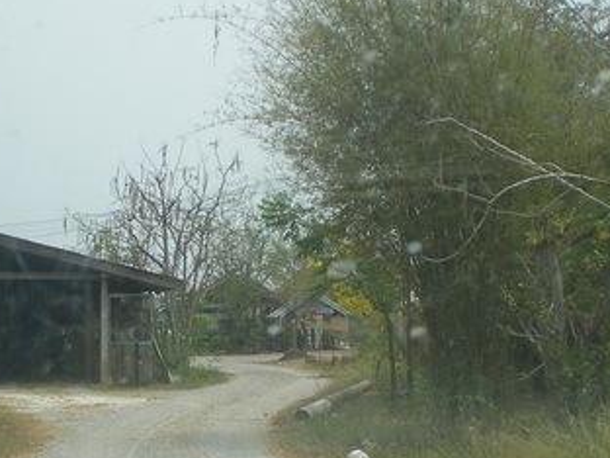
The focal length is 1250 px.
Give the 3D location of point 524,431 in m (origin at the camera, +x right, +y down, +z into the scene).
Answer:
(2.20, 2.04, 12.77)

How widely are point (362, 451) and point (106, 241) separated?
2836 cm

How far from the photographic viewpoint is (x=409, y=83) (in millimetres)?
14431

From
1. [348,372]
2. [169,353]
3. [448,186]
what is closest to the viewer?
[448,186]

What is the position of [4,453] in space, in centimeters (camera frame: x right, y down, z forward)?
(-355, 265, 1451)

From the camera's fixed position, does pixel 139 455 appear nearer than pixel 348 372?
Yes

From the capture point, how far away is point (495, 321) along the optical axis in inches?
603

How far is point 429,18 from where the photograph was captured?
1460 cm

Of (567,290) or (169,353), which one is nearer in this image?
(567,290)

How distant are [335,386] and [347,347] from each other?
24.4 meters

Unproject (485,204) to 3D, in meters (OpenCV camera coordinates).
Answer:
(2.01, -0.26, 14.35)

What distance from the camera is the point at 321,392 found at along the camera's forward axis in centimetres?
2505

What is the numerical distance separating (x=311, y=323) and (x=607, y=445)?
4389 cm

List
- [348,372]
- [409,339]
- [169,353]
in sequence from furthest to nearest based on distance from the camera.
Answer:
1. [169,353]
2. [348,372]
3. [409,339]

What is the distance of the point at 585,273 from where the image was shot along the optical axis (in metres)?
18.1

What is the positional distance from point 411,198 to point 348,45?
1919mm

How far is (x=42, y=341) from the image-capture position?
3134 cm

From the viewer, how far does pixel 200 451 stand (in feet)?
49.2

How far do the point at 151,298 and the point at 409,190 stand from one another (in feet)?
63.2

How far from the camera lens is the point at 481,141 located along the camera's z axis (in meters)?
13.6

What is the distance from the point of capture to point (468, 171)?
1421 cm

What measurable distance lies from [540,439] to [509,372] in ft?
13.1

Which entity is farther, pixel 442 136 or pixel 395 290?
pixel 395 290
